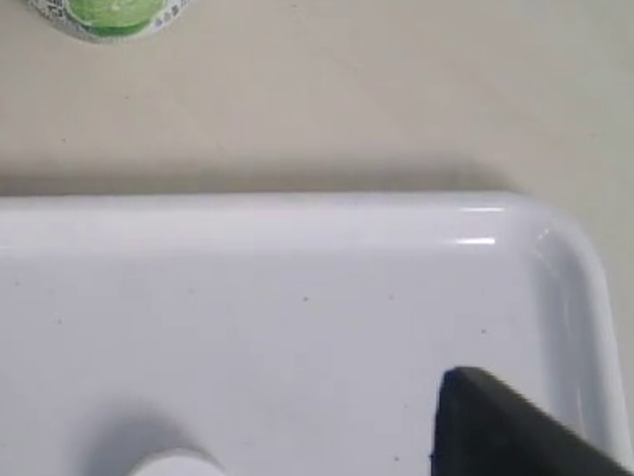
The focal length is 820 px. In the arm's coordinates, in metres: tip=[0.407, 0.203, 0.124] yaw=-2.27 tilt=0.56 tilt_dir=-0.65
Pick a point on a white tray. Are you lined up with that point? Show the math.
White tray: at (334, 302)
Going straight down, the gripper lands at: (204, 399)
Error right in the picture ≈ 0.042 m
Error up in the picture ≈ 0.032 m
Picture right, in the arm's axes = (cos(yaw), sin(yaw)) = (cos(-2.27), sin(-2.27)) = (-0.644, -0.765)
Picture up, in the arm's axes = (-sin(yaw), cos(yaw)) = (0.765, -0.644)
Move = error right × picture right + error up × picture up = 0.042 × (-0.644, -0.765) + 0.032 × (0.765, -0.644) = (-0.003, -0.053) m
New position = tip + move = (0.407, 0.203) + (-0.003, -0.053) = (0.404, 0.150) m
Length of the move = √((-0.003)² + (-0.053)²) = 0.053 m
Lined up (within 0.02 m)? 0.053 ≥ 0.02, so no
